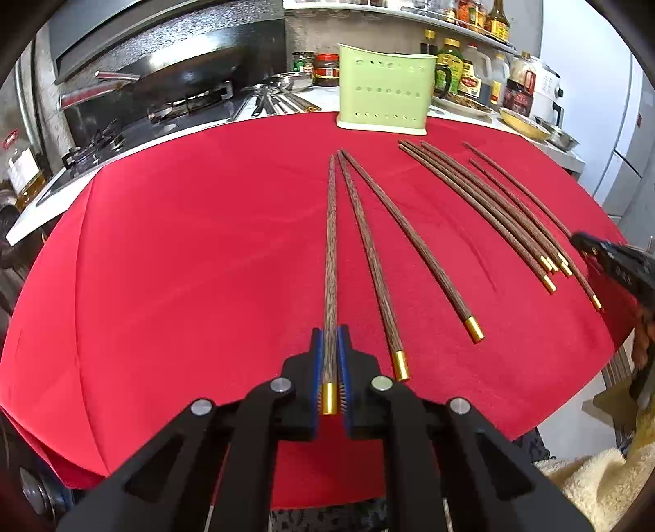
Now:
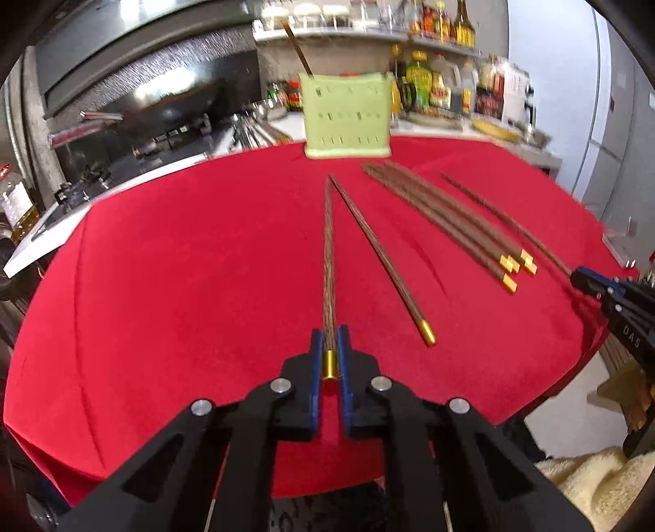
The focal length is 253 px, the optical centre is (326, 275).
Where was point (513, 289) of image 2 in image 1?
[553, 289]
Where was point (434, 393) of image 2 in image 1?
[483, 394]
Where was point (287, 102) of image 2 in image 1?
[314, 74]
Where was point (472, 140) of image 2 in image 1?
[504, 131]
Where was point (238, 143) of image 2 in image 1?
[262, 111]
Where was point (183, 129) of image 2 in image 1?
[203, 94]
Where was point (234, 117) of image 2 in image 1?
[257, 85]
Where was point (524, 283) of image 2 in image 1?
[561, 284]
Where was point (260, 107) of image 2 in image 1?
[286, 77]
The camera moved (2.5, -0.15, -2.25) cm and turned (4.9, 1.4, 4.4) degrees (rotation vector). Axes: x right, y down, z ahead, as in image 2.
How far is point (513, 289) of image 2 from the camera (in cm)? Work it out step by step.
Same point in image 1: (553, 289)
Lens distortion: too large to triangulate
Depth by eye ≈ 16.7 cm
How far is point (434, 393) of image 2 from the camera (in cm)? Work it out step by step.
Same point in image 1: (483, 394)
Lens distortion: too large to triangulate
Depth by eye ≈ 12.6 cm
